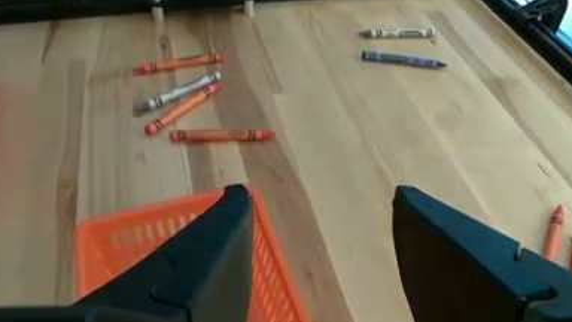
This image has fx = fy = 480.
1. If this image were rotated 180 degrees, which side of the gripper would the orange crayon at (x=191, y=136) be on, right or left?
Right
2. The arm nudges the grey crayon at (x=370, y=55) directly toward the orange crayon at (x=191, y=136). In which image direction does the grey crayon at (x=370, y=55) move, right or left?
Left
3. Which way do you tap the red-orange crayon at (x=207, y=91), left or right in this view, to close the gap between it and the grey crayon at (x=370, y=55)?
Right
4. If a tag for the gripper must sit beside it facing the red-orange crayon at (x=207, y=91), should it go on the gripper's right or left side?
Left
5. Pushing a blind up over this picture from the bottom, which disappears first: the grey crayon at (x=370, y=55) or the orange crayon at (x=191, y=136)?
The orange crayon
